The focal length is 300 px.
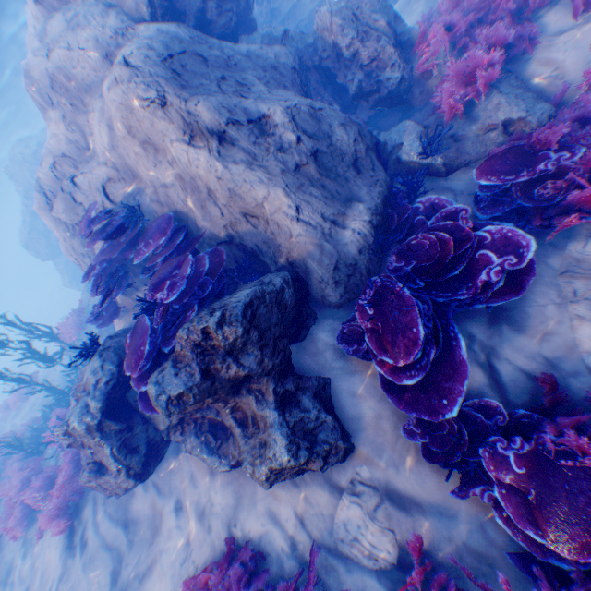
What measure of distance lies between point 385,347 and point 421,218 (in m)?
2.65

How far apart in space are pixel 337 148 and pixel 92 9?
654 centimetres

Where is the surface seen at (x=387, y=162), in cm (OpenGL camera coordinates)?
(189, 273, -609)

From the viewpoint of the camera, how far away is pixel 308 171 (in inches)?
187

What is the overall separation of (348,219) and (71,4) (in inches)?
361

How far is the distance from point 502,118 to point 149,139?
6073 millimetres

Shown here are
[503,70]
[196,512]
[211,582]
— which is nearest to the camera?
[211,582]

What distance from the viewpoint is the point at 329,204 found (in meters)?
4.68

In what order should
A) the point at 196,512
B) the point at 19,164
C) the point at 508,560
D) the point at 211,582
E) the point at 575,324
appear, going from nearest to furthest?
the point at 508,560, the point at 575,324, the point at 211,582, the point at 196,512, the point at 19,164

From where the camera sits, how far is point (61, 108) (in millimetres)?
7098

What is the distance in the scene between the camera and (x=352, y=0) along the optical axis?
765 centimetres

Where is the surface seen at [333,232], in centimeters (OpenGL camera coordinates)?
(60, 98, -460)

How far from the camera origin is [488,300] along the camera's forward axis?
11.8ft

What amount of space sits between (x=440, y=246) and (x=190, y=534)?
237 inches

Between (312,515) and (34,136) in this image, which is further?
(34,136)

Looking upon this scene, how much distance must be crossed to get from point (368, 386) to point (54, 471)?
31.9ft

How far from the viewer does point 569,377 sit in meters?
3.40

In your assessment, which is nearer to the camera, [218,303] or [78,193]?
[218,303]

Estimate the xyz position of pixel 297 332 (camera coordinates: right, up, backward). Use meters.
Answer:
(0.04, -0.58, -4.62)

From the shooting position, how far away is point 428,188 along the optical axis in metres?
5.41

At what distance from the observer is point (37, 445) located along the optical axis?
11.4 metres

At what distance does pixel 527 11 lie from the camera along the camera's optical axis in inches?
213

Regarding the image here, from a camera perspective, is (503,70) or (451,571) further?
(503,70)
